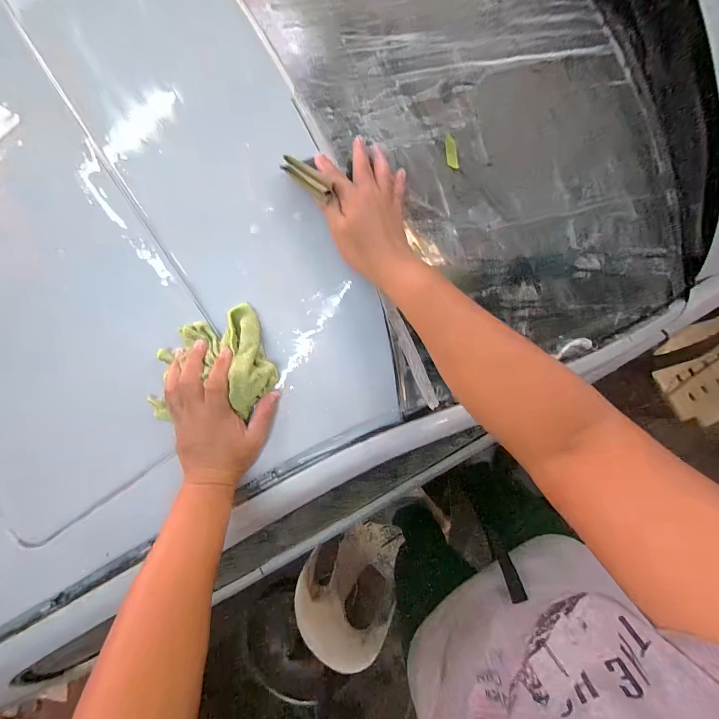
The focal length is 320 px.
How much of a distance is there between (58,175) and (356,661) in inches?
72.35

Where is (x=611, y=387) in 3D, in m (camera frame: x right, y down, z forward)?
(0.976, 0.110, 1.253)

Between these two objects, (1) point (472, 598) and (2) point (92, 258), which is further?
(2) point (92, 258)

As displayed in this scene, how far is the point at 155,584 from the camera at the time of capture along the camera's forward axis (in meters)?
0.291

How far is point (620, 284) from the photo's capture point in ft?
2.005

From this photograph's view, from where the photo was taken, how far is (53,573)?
32.49 inches

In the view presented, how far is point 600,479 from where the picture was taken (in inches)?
9.65

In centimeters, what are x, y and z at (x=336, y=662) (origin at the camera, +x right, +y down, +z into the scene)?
(-7.1, 94.1, 100.3)

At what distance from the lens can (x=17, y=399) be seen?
101.5 centimetres

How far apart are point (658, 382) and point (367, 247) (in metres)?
1.329

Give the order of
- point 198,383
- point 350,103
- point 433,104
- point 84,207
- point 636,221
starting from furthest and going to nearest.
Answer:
1. point 84,207
2. point 636,221
3. point 433,104
4. point 350,103
5. point 198,383

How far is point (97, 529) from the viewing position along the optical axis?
90.3 cm

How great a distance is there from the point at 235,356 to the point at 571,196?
0.594 m

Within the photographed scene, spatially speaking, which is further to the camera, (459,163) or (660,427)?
(660,427)

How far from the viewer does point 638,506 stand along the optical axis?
22.6 centimetres

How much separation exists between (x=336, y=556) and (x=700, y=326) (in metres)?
1.483

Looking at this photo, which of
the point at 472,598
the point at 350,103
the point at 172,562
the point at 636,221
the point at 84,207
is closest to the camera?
the point at 172,562

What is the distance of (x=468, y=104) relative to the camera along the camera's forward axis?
1.606ft

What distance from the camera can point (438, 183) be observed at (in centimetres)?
45.3

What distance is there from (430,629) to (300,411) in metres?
0.448

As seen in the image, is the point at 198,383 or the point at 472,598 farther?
the point at 472,598

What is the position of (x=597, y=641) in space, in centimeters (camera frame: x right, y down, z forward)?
(16.0, 19.0, 21.8)

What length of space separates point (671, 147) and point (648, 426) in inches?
39.41
